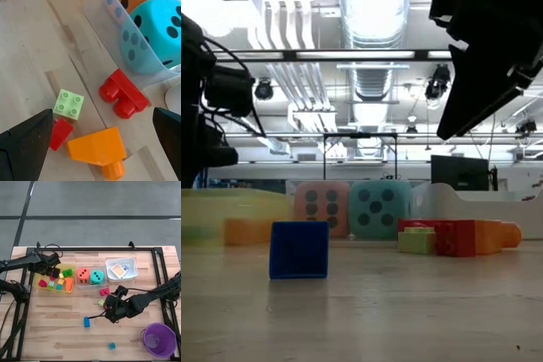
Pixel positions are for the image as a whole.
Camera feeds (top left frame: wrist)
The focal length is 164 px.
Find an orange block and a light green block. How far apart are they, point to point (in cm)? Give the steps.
Orange block: pixel (97, 146), depth ~ 18.4 cm
Light green block: pixel (68, 103), depth ~ 20.2 cm
Difference across the image ~ 5.8 cm
Depth difference = 20.2 - 18.4 = 1.8 cm
Distance = sqrt(difference across the image**2 + depth difference**2) = sqrt(5.8**2 + 1.8**2) = 6.1 cm
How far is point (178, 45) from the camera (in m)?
0.194
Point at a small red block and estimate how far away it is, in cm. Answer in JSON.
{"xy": [60, 133], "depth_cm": 17.7}
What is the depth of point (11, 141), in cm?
6.4
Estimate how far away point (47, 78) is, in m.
0.225
